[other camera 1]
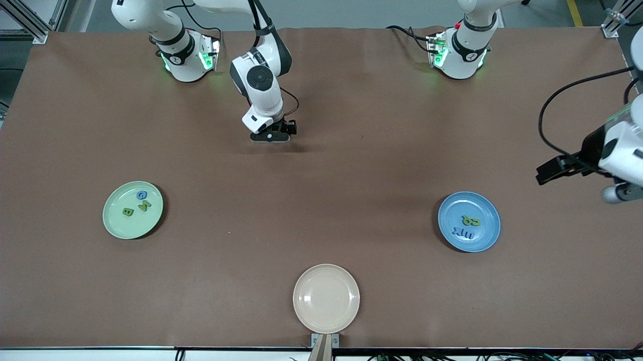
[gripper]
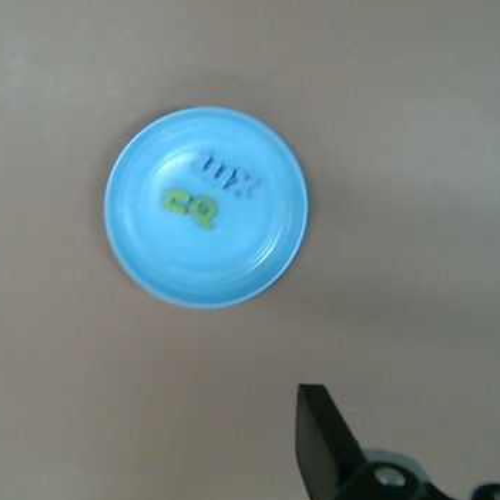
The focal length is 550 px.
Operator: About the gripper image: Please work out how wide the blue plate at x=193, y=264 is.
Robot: 20.2 cm or so.
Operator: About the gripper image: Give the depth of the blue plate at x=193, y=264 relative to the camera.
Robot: 57.3 cm or so.
